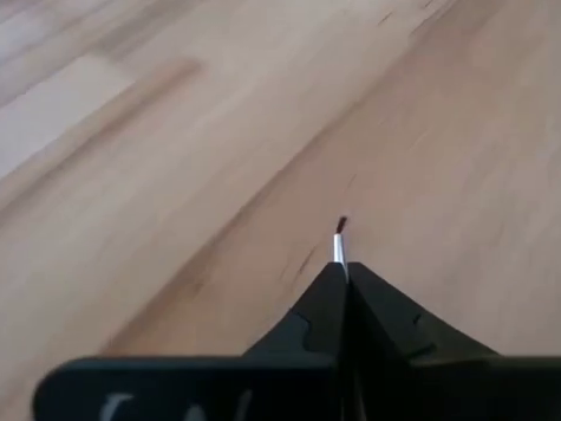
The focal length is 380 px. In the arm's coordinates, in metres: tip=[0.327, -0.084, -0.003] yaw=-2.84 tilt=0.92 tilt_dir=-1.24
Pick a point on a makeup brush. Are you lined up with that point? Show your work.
Makeup brush: pixel (339, 241)
Spot straight below the gripper: (346, 297)
Gap right in the picture ≈ -0.003 m
Gap up in the picture ≈ 0.019 m
Picture right, in the arm's axes = (cos(yaw), sin(yaw)) = (cos(-2.84), sin(-2.84)) = (-0.955, -0.297)
Picture up, in the arm's axes = (-sin(yaw), cos(yaw)) = (0.297, -0.955)
Move = gap right · picture right + gap up · picture up = -0.003 · (-0.955, -0.297) + 0.019 · (0.297, -0.955) = (0.009, -0.017) m
Target = tip + move = (0.327, -0.084) + (0.009, -0.017) = (0.336, -0.101) m
Length of the move = √(0.009² + (-0.017)²) = 0.019 m
Lined up (within 0.02 m)? 0.019 < 0.02, so yes
